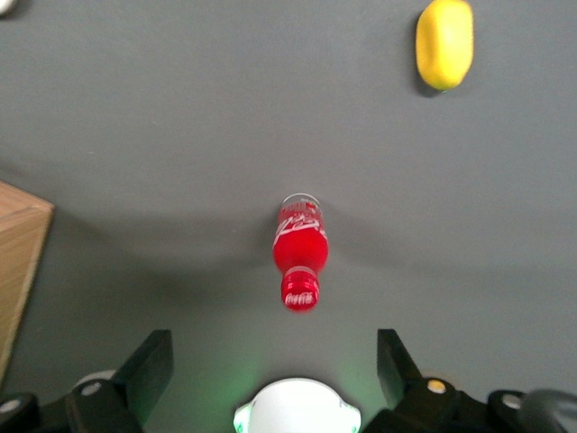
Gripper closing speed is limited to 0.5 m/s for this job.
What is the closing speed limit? 0.5 m/s
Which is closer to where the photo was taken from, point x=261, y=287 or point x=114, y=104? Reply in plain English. In the depth comparison of point x=261, y=287 and point x=114, y=104, the closer one is point x=114, y=104.
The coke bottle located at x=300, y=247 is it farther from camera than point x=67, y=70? no
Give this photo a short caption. Gripper above items on a grey surface
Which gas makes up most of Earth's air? Nitrogen
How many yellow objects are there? One
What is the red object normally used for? Holding a drink
